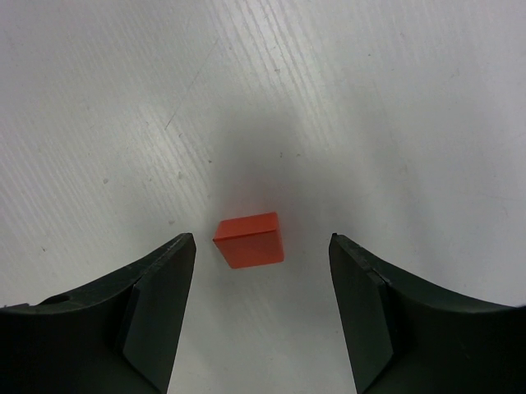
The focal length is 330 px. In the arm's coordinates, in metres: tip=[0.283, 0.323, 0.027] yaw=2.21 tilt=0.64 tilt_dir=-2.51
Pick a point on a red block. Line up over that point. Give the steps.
Red block: at (249, 240)
Going straight down, the gripper lands at: (260, 238)
Offset right in the image: about -0.006 m
Offset up in the image: about -0.001 m
Image right, in the arm's axes = (cos(yaw), sin(yaw)) = (cos(2.21), sin(2.21)) = (-0.597, 0.803)
Image up, in the arm's axes = (-sin(yaw), cos(yaw)) = (-0.803, -0.597)
Move = offset right * image right + offset up * image up = -0.006 * (-0.597, 0.803) + (-0.001) * (-0.803, -0.597) = (0.004, -0.004) m
New position = tip + move = (0.283, 0.323) + (0.004, -0.004) = (0.287, 0.319) m
Length of the move = sqrt(0.004^2 + (-0.004)^2) = 0.006 m
Lined up before the move (within 0.02 m)? 0.006 < 0.02, so yes
